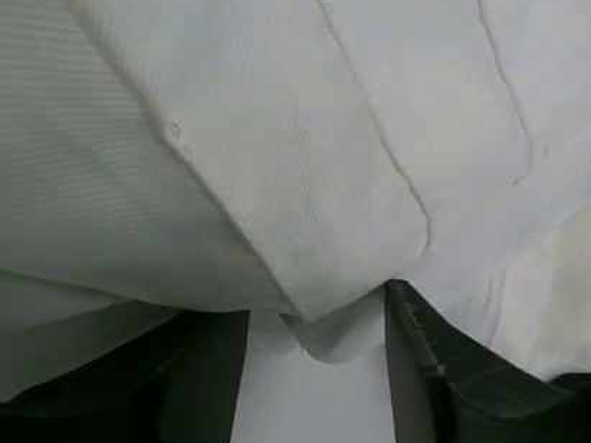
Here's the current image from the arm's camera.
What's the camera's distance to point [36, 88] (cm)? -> around 8 centimetres
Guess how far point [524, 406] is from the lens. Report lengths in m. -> around 0.07 metres
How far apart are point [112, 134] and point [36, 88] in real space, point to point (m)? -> around 0.01 metres
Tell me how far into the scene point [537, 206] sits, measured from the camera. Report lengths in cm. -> around 17 centimetres
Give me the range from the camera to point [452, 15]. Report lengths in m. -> around 0.13 metres
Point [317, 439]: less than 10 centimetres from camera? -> no
